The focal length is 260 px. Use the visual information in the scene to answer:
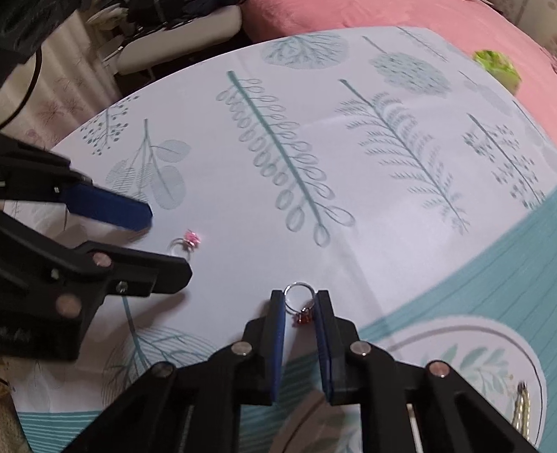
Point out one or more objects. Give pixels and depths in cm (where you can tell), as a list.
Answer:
- pink-stone ring (186,242)
- tablecloth (383,210): 14.6 cm
- red-stone ring (299,304)
- green packet (496,65)

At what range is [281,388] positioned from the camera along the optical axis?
112 millimetres

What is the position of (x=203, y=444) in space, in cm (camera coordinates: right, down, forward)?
(-1.8, 4.9, 4.2)

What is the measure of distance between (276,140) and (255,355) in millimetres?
140

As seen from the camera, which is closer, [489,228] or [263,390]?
[263,390]

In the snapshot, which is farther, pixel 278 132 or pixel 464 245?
pixel 278 132

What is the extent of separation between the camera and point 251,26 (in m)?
0.743

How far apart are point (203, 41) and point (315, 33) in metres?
0.644

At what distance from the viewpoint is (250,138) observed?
17.6cm

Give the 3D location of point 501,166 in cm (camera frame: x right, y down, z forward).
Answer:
(18.4, -5.1, 15.3)

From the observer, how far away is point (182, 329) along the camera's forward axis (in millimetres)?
127

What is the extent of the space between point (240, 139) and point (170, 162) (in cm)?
5.5

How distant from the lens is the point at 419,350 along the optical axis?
11.1cm

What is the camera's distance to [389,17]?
20.92 inches

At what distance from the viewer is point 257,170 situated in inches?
6.46

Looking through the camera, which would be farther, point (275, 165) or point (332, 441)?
point (275, 165)

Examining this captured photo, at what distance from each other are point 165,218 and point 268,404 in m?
0.128

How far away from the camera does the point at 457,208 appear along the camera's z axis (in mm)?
142
